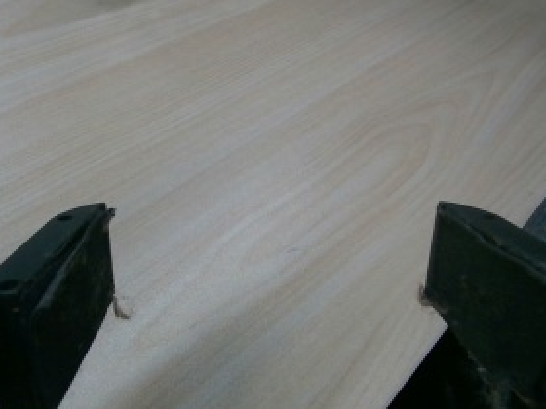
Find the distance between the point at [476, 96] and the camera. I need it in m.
Estimated at 0.252 m.
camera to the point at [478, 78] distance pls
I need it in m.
About 0.263 m from the camera.
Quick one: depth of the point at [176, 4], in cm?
Estimated at 24.9 cm.
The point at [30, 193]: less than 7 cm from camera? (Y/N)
N.
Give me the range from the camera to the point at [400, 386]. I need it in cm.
Depth: 14.2 cm.
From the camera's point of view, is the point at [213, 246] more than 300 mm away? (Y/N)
N.
